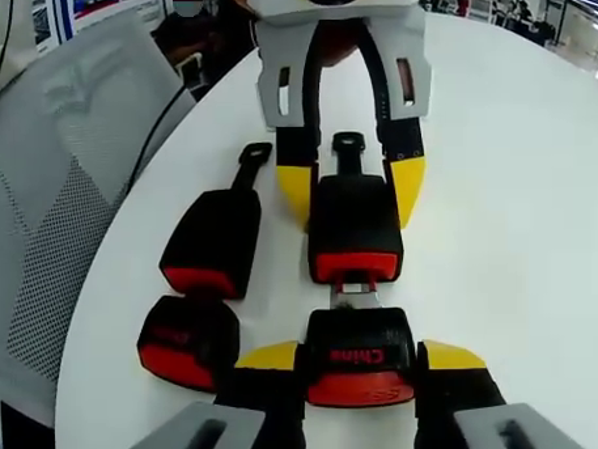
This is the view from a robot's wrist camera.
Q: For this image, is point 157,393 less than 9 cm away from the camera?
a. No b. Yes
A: a.
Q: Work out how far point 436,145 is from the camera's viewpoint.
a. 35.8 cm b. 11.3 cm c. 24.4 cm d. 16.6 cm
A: c.
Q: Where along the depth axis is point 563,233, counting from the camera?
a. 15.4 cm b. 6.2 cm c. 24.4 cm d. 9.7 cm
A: a.
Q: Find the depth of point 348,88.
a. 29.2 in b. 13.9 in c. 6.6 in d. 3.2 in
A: b.
